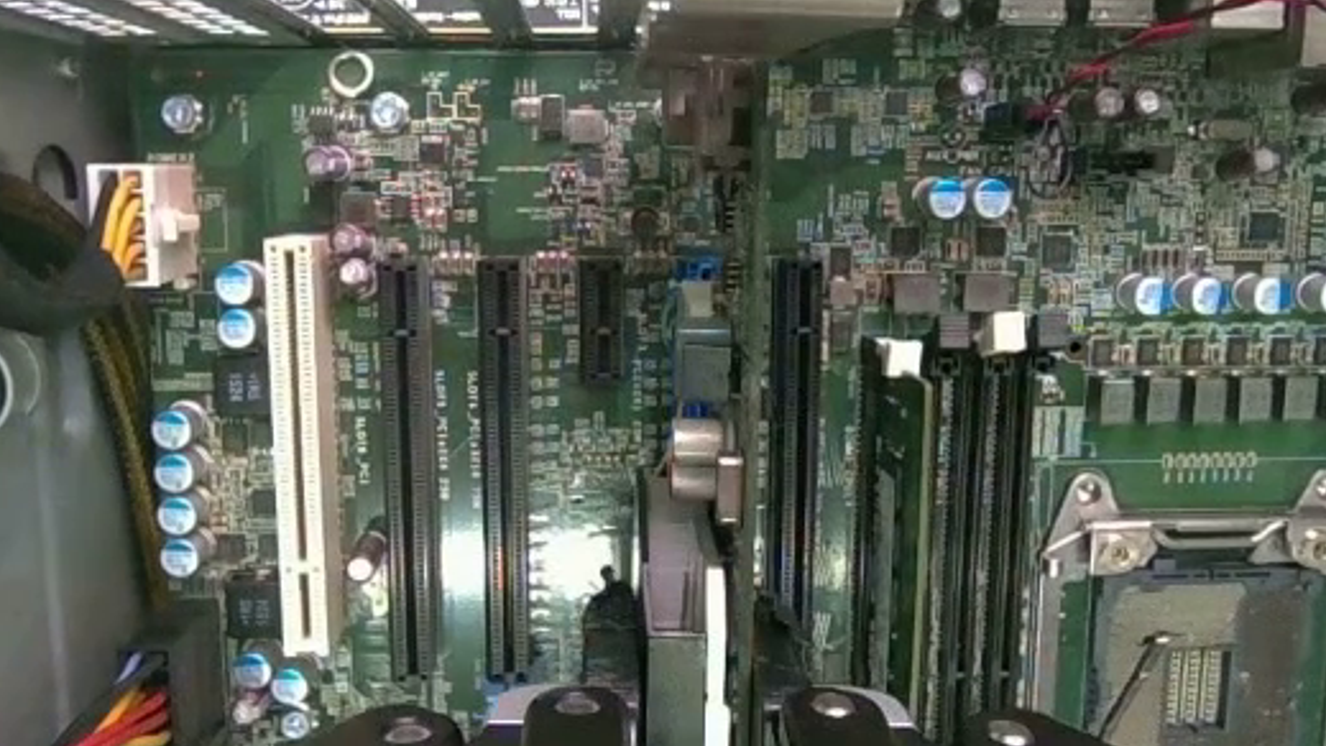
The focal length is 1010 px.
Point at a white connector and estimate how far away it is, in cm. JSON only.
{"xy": [297, 259], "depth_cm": 19.5}
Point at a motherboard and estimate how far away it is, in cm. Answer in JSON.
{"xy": [887, 361], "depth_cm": 20.0}
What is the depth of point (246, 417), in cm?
21.1
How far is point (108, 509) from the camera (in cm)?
20.6
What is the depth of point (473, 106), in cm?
20.7
